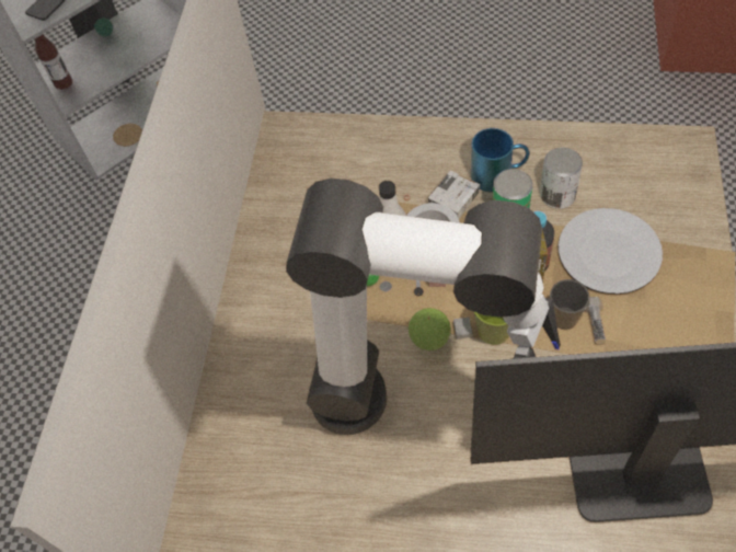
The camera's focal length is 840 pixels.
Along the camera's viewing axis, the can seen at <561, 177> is 160 centimeters out.
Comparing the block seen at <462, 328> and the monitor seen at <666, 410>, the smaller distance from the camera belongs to the monitor.
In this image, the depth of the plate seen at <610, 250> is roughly 162 centimeters.
